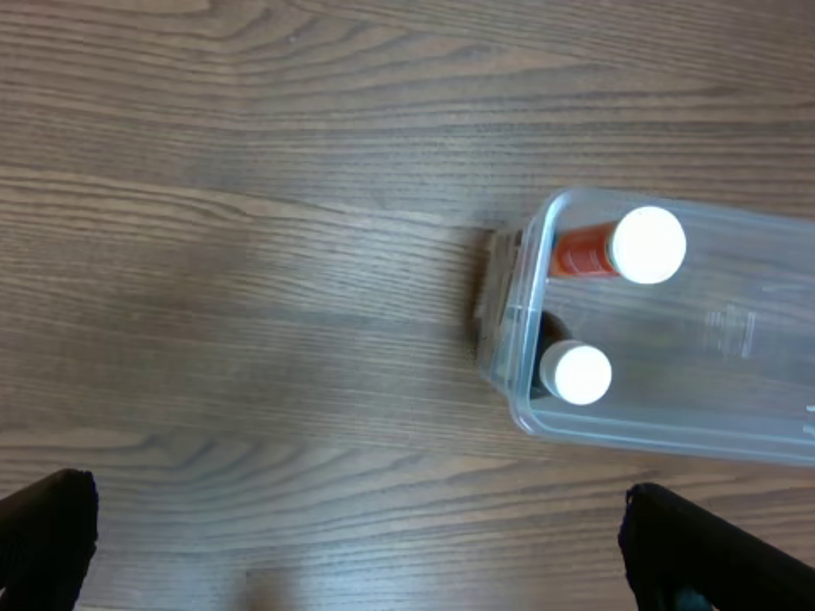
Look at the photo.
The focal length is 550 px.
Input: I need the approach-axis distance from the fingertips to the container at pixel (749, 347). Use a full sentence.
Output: Ignoring sideways offset, the container at pixel (749, 347) is ahead of the fingertips along the tool axis by 0.284 meters.
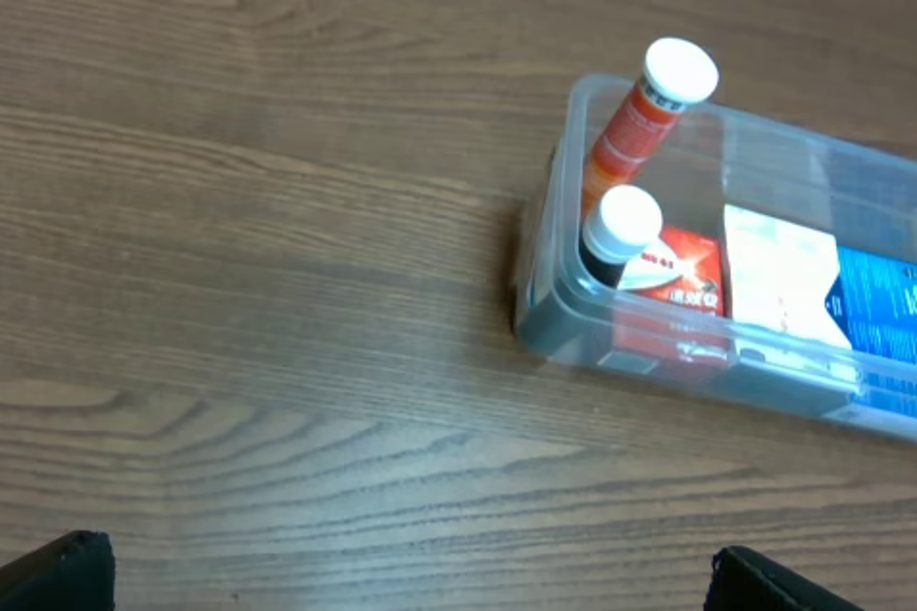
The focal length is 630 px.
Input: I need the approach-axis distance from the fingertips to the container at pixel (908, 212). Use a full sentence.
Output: Ignoring sideways offset, the container at pixel (908, 212) is ahead of the fingertips along the tool axis by 0.301 meters.
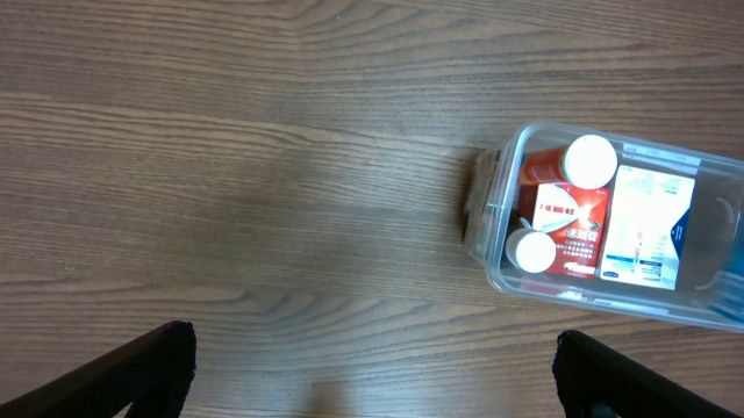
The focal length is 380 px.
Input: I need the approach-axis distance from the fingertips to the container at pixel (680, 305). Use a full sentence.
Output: Ignoring sideways offset, the container at pixel (680, 305) is ahead of the fingertips along the tool axis by 0.190 meters.
